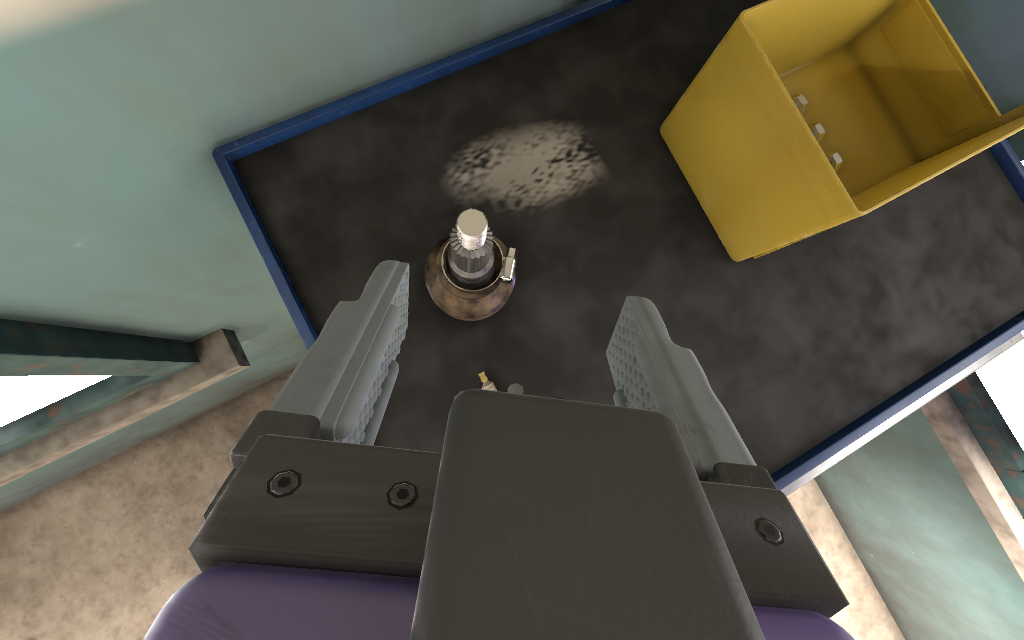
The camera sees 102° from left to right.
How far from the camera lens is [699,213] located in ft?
1.252

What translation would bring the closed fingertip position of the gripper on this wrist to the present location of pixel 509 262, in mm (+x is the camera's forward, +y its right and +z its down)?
(125, -3, -35)

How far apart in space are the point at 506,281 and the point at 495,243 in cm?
2.8

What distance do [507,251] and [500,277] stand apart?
2.0cm

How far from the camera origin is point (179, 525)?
1.152 meters

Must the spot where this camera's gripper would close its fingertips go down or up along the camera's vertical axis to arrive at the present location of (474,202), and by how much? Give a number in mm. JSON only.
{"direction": "up", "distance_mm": 98}

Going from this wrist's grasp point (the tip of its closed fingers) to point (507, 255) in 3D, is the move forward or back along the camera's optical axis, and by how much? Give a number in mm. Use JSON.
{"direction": "forward", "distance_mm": 129}

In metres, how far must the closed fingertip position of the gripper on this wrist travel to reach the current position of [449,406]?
0.199

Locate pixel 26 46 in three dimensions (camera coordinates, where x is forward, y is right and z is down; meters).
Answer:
(0.216, -0.251, -0.142)

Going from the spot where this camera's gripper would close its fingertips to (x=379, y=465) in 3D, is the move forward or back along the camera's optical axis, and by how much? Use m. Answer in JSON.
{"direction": "back", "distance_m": 0.090}

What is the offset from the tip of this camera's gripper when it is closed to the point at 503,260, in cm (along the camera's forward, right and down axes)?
(12.7, -0.7, -3.7)

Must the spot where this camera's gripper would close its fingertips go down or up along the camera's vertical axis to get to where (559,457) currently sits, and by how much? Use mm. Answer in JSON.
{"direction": "down", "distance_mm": 20}

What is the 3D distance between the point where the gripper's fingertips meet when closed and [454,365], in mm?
193

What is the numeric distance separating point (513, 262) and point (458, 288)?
0.041 meters

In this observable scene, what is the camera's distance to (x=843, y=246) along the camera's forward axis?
0.393 m

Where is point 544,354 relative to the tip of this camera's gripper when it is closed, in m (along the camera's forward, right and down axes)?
(0.192, 0.026, 0.032)

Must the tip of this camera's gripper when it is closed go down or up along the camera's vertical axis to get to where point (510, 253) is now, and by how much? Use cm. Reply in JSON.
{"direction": "up", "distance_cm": 4.2}

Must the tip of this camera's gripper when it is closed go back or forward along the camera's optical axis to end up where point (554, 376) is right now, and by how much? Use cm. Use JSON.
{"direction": "forward", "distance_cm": 19.0}

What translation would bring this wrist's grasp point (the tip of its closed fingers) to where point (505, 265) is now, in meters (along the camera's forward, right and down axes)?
(0.125, -0.005, -0.033)

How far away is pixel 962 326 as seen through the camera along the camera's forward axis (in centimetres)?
39.5
